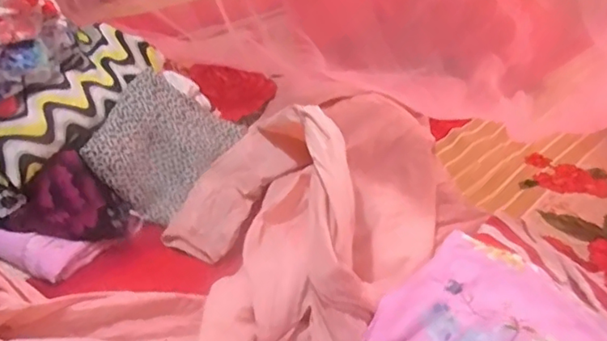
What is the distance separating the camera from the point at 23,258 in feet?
2.05

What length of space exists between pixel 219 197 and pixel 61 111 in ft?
0.71

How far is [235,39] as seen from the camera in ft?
3.85

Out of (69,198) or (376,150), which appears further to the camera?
(376,150)

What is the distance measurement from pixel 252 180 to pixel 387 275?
0.21 metres

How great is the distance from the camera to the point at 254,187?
2.341ft

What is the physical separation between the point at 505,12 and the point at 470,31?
6.2cm

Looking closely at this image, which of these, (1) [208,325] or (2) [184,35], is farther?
(2) [184,35]

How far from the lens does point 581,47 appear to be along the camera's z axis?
108.6 centimetres

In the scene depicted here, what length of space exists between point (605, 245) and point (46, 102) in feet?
2.22

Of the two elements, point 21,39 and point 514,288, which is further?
point 21,39

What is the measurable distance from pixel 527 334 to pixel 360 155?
12.38 inches

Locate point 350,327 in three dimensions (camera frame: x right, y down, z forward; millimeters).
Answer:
(44, 146, 538)

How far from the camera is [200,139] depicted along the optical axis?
2.558 ft

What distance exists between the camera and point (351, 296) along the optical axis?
1.702 ft

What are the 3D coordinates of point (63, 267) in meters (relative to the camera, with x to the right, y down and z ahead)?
(-0.265, 0.107, 0.637)

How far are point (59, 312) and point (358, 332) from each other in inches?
10.99

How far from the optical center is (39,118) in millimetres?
684

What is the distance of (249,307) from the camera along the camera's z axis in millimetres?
532

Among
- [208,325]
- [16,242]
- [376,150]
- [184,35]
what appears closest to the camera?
[208,325]

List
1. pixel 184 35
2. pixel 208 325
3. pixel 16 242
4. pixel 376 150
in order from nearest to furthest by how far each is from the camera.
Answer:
pixel 208 325, pixel 16 242, pixel 376 150, pixel 184 35

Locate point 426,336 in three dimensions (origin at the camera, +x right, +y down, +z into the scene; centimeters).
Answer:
(11.4, 15.4, 53.6)

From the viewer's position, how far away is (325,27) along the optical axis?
3.361 feet
